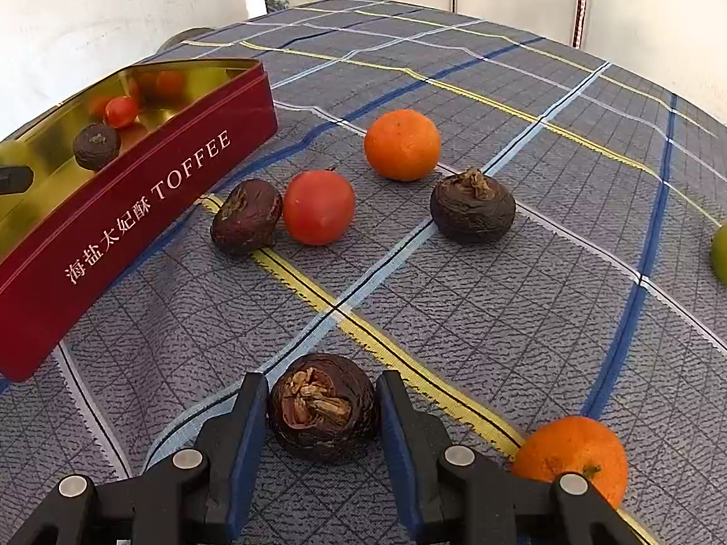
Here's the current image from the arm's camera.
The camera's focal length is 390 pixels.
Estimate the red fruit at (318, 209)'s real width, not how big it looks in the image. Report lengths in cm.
3.0 cm, roughly.
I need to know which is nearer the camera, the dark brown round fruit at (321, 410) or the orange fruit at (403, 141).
Going with the dark brown round fruit.
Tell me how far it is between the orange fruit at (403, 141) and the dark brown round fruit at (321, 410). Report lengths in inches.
Best guess: 5.3 in.
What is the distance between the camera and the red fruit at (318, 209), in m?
That's 0.159 m.
